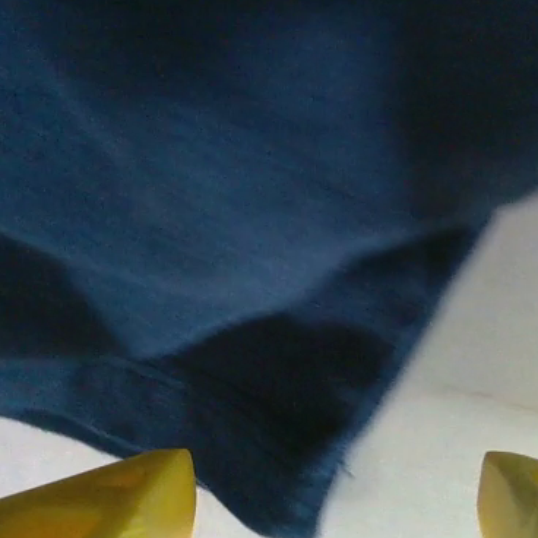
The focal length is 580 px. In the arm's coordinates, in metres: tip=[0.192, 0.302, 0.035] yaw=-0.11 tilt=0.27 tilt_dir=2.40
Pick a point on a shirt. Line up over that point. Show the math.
Shirt: pixel (290, 464)
Where the gripper would land: (359, 418)
Error right in the picture ≈ -0.014 m
Error up in the picture ≈ -0.012 m
Picture right, in the arm's axes = (cos(yaw), sin(yaw)) = (cos(-0.11), sin(-0.11)) = (0.994, -0.110)
Picture up, in the arm's axes = (-sin(yaw), cos(yaw)) = (0.110, 0.994)
Move = error right × picture right + error up × picture up = -0.014 × (0.994, -0.110) + (-0.012) × (0.110, 0.994) = (-0.015, -0.010) m
Target = tip + move = (0.192, 0.302) + (-0.015, -0.010) = (0.177, 0.292) m
Length of the move = √((-0.015)² + (-0.010)²) = 0.018 m
Lined up to begin with (within 0.02 m)? 0.018 < 0.02, so yes
